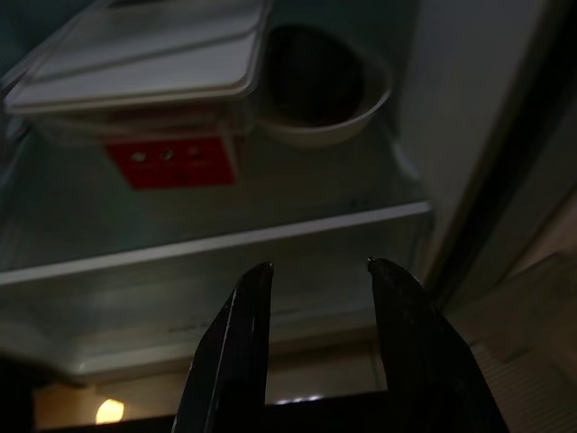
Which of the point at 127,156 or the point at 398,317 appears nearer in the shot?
the point at 398,317

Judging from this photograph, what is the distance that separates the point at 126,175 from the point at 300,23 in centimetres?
21.7

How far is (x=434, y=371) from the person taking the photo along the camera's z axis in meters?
0.067

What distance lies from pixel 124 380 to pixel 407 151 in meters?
0.508

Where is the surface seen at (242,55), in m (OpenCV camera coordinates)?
(-0.033, -0.114, 0.266)

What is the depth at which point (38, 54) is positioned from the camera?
321mm

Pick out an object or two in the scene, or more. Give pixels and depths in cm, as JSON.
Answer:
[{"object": "bowl", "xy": [319, 95], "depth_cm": 34.7}]

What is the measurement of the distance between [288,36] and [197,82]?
0.132 m

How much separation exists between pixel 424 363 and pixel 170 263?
0.275 metres

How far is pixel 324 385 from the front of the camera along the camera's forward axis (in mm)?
525

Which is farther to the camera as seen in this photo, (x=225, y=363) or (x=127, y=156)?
(x=127, y=156)

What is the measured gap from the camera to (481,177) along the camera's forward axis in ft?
0.788

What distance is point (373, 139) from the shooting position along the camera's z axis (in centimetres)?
37.1

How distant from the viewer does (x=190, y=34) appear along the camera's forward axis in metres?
0.287

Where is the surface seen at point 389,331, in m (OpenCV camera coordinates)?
(0.025, 0.029, 0.088)

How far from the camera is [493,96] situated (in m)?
0.196

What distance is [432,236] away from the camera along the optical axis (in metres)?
0.320
